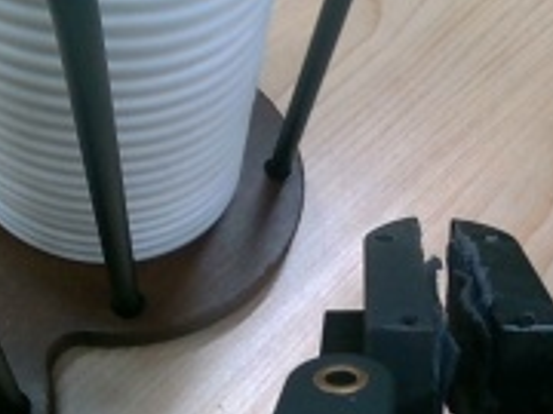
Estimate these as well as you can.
Looking through the camera, the cup holder at <179, 259> is about 195 millimetres away.
Seen from the camera, point <38, 75> lies at a depth of 134 millimetres.
The Euclidean distance from point <47, 286> to the cup holder at <179, 259> measures 35 millimetres.
As the crow flies, point <130, 286> to point <90, 387> is 33 millimetres.
The depth of point <90, 387> is 182 millimetres.
The distance of point <38, 179> from point <72, 357> is about 52 millimetres.
